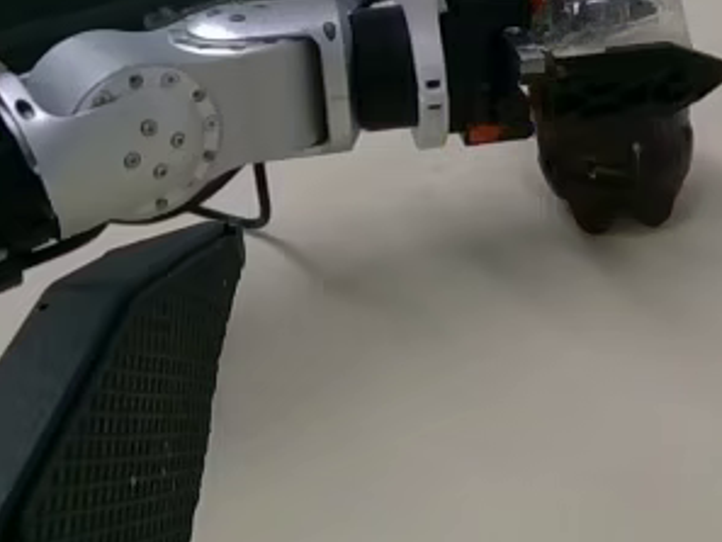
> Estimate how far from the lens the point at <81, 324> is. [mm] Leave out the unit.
75
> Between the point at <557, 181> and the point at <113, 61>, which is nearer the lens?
point at <113, 61>
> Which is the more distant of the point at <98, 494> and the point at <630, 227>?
point at <630, 227>
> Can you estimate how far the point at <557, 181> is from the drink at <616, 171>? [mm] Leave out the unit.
25
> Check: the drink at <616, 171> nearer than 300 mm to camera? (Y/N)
N
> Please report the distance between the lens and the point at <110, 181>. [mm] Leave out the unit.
343
